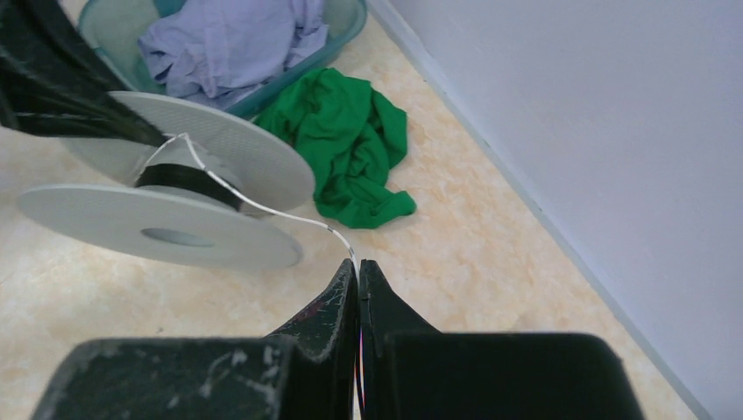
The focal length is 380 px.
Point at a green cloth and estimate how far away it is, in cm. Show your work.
Position in the image: (331, 115)
Endpoints: (301, 78), (400, 215)
Apparent size = √((400 - 301)² + (215 - 78)²) = 169 px
Actual size ≈ 23.0 cm
Distance from the camera = focal length · actual size / apparent size = 380 · 23.0 / 169 = 51.7 cm
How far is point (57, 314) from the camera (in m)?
0.429
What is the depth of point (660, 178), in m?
0.462
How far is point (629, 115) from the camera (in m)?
0.454
